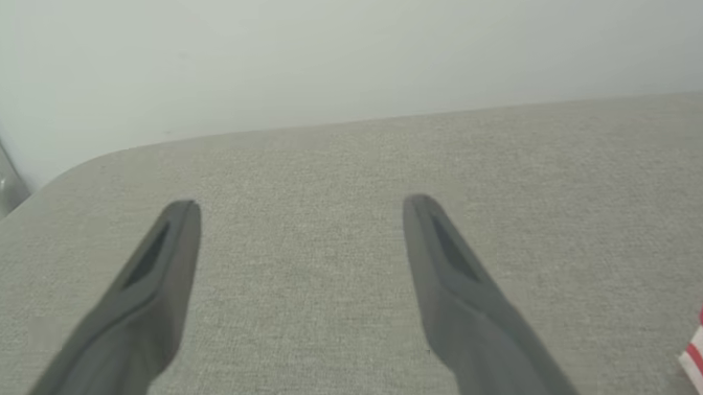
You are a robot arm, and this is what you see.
Question: How far from the camera would you say the point at (525, 228) is?
[A] 18.5 inches
[B] 12.1 inches
[C] 7.9 inches
Answer: B

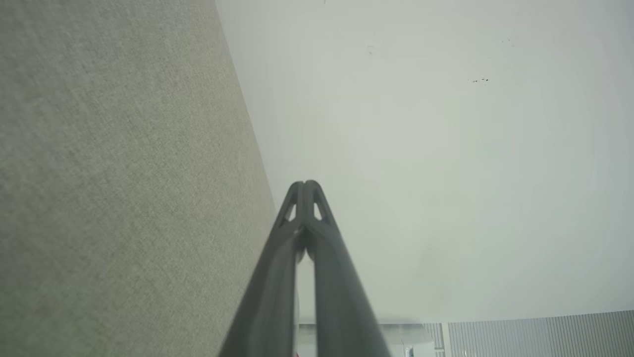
Question: How far from the camera would you say the point at (379, 110) is?
[A] 16.8 inches
[B] 24.3 inches
Answer: B

